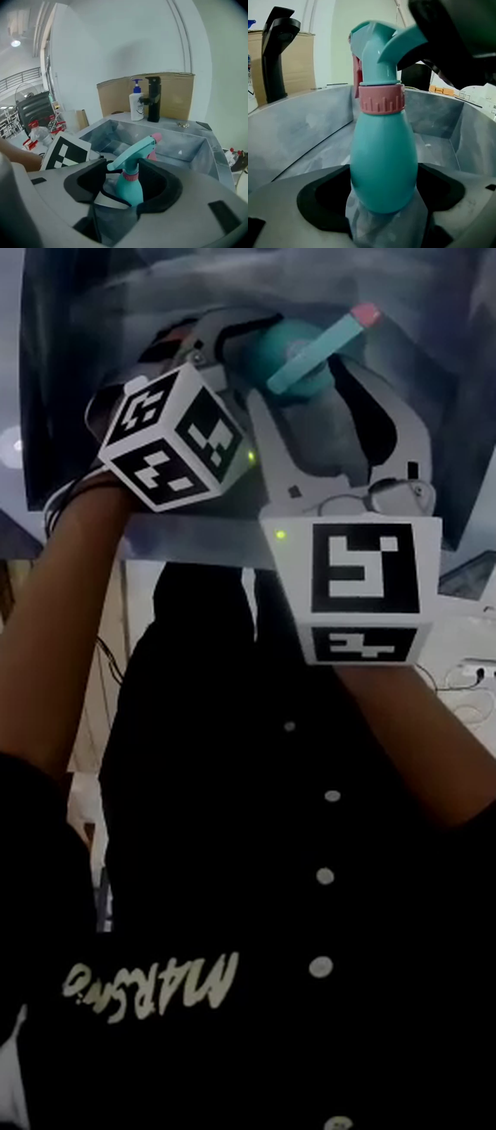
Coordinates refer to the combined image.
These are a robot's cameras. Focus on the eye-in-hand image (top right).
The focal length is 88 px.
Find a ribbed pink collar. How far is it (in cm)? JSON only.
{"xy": [381, 99], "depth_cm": 4.8}
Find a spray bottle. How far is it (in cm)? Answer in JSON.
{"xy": [384, 165], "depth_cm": 5.2}
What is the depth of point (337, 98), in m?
0.242
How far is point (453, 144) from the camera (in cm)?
21.1
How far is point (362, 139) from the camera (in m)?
0.055
